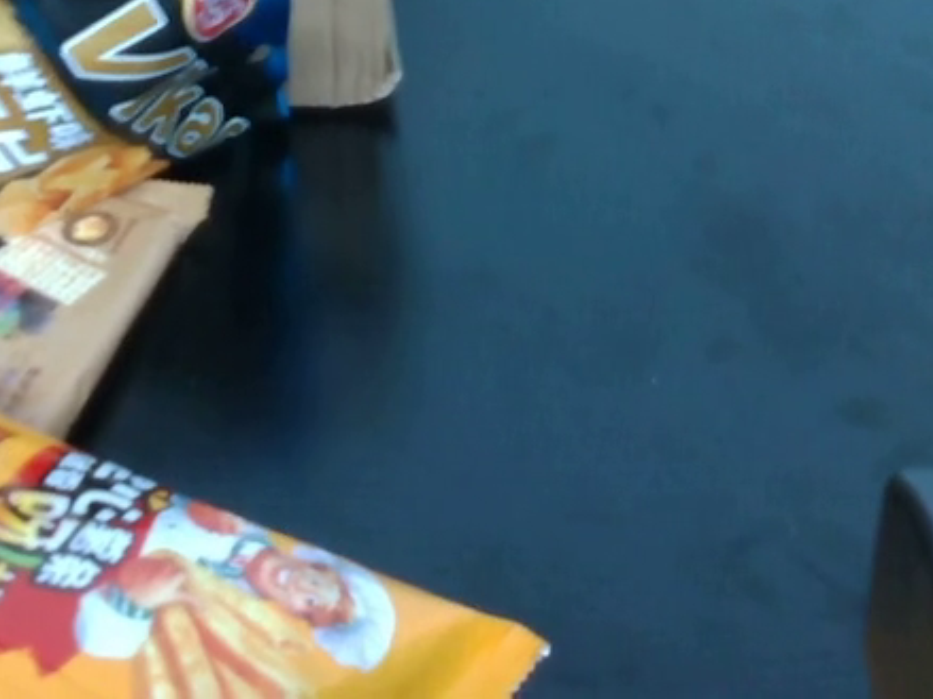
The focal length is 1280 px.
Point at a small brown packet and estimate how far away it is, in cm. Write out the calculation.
Position in the image: (26, 336)
Edge pixels: (2, 243), (129, 324)
Size in pixels = √((129 - 2)² + (324 - 243)²) = 151 px
Real size ≈ 5.0 cm
Distance = focal length × real size / size in pixels = 1280 × 5.0 / 151 = 42.4 cm
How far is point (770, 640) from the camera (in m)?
0.349
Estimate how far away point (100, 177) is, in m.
0.421
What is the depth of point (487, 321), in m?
0.427
